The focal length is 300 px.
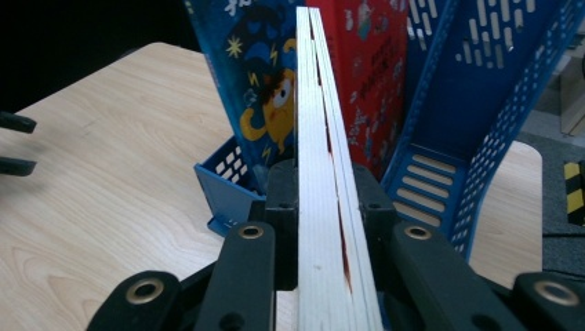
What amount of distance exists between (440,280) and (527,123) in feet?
5.642

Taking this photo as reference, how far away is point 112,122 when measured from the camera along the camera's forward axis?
50.3 centimetres

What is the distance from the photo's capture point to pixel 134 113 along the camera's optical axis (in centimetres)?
51.7

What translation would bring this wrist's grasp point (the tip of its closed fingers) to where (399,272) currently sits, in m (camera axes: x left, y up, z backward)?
(-0.016, -0.018, 0.044)

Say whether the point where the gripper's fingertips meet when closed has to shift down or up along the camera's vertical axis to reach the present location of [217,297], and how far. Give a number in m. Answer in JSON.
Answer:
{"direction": "down", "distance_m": 0.016}

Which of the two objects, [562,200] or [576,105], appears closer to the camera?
[562,200]

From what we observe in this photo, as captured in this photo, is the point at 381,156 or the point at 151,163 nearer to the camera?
the point at 381,156

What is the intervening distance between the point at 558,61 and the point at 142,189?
44.4 centimetres

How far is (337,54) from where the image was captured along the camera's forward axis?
0.677 feet

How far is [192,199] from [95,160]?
178mm

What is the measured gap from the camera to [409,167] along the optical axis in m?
0.408

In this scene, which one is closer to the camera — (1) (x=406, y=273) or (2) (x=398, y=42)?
(1) (x=406, y=273)

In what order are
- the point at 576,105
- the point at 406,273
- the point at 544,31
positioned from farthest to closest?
the point at 576,105 > the point at 544,31 > the point at 406,273

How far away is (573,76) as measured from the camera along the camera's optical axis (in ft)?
4.605

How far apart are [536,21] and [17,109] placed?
180.5 centimetres

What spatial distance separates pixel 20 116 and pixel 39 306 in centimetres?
28.9

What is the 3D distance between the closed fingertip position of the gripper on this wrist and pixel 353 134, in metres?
0.162

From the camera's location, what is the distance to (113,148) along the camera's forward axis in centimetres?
45.8

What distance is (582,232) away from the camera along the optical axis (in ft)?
3.284

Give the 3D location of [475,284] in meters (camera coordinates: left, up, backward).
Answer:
(-0.033, -0.022, -0.054)

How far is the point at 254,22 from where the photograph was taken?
262mm

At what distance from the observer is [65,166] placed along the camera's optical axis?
0.435 metres

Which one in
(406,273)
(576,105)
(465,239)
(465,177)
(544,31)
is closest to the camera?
(406,273)

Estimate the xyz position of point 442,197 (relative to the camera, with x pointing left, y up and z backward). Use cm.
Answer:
(-18.6, -4.0, -36.8)

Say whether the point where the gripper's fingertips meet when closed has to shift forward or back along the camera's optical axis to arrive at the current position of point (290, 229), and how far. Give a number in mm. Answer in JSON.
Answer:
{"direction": "back", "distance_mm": 34}

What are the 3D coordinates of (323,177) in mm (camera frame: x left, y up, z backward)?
(-9, -3, -85)

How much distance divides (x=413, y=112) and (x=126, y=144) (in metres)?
0.413
